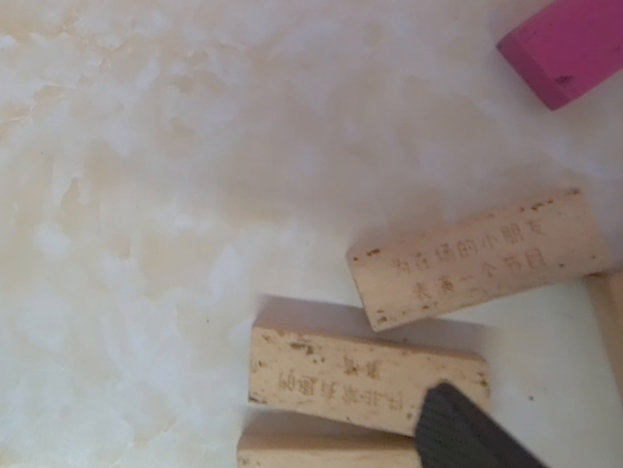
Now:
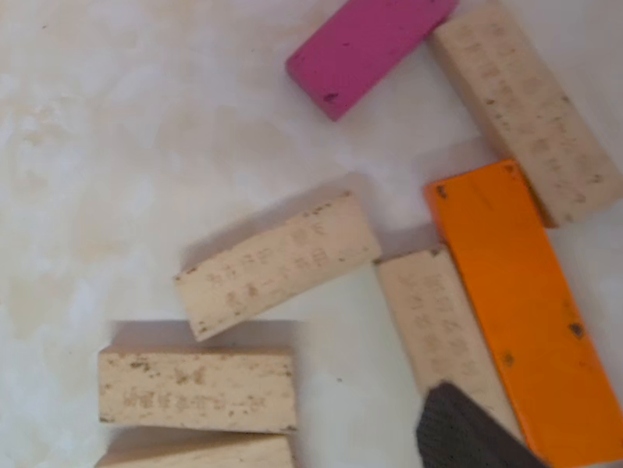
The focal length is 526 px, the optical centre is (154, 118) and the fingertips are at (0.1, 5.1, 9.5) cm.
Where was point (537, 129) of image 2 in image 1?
out of view
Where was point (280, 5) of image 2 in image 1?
out of view
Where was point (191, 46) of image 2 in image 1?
[380, 5]
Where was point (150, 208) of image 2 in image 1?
[315, 177]
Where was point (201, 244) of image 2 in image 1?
[374, 226]
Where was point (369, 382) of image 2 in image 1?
[569, 405]
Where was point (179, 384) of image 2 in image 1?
[347, 375]
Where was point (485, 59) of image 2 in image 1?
out of view
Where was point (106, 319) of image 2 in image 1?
[253, 292]
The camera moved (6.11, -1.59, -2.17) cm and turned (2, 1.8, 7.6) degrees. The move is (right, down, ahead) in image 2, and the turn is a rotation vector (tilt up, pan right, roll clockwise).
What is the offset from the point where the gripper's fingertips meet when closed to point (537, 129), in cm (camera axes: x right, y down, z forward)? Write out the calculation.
Match in image 1: out of view, so can't triangulate
Estimated depth ~ 18.2 cm
Right of the camera = (x - centre x) * depth / focal length = (537 - 154) * 18.2 / 526 = 13.3 cm
Down from the camera = (y - centre y) * depth / focal length = (129 - 118) * 18.2 / 526 = 0.4 cm
From the fingertips = (right, down, depth) - fingertips = (13.3, 0.4, 18.2) - (0.1, 5.1, 9.5) = (13.2, -4.7, 8.7) cm
Between the fingers? no
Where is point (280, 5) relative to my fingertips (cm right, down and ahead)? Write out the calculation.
Match in image 1: out of view, so can't triangulate
Estimated depth ~ 22.8 cm
Right of the camera ~ 5.5 cm
Down from the camera ~ -4.6 cm
From the fingertips = (right, down, depth) - fingertips = (5.5, -4.6, 22.8) - (0.1, 5.1, 9.5) = (5.4, -9.7, 13.3) cm
Between the fingers? no
